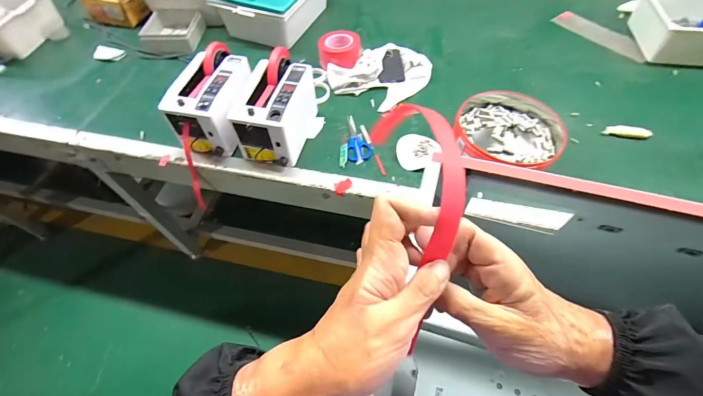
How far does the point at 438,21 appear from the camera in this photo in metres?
1.093

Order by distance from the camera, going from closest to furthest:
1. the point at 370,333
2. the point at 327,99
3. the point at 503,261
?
the point at 370,333
the point at 503,261
the point at 327,99

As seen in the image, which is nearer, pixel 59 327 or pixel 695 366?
pixel 695 366

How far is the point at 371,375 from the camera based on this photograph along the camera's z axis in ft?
0.546

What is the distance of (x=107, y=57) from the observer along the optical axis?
3.326ft

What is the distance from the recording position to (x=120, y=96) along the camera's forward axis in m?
0.925

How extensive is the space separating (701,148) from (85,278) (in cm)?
216.1

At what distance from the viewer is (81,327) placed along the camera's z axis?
4.031 feet

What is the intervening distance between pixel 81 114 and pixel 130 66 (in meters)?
0.228

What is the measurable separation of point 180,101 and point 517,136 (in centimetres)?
80.4

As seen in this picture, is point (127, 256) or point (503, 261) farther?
point (127, 256)

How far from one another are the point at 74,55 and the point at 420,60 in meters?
1.109

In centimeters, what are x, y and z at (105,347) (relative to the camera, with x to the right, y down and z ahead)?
(-97.6, 59.5, 126.9)

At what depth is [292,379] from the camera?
0.175m

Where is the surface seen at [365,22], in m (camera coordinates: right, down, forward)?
(0.049, -0.626, 1.143)

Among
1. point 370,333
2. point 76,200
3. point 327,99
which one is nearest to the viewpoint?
point 370,333

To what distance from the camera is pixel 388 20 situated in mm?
1137

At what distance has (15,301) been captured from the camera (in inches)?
48.63

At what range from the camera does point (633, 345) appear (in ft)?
0.648

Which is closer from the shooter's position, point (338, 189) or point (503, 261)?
point (503, 261)

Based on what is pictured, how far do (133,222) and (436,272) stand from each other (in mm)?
1719

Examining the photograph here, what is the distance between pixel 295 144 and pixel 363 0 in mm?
737

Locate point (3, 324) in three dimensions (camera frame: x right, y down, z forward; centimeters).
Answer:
(-133.6, 48.6, 122.7)
